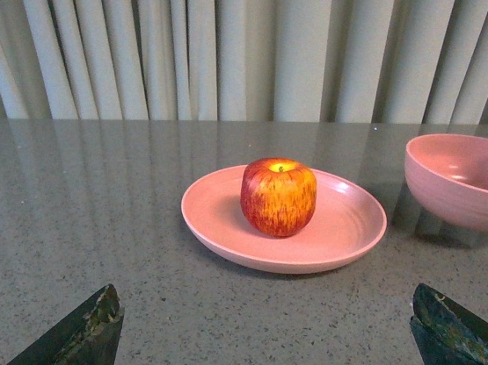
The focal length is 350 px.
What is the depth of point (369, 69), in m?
0.665
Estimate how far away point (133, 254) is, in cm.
31.4
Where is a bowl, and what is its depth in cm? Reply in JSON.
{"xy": [450, 182], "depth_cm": 28.3}
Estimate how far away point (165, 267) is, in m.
0.299
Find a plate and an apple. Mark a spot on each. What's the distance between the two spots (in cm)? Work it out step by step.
Plate: at (346, 225), depth ≈ 34.9 cm
Apple: at (278, 190), depth ≈ 29.5 cm
Difference across the image ≈ 8.2 cm
Depth difference = 34.9 - 29.5 = 5.4 cm
Distance = sqrt(difference across the image^2 + depth difference^2) = sqrt(8.2^2 + 5.4^2) = 9.8 cm
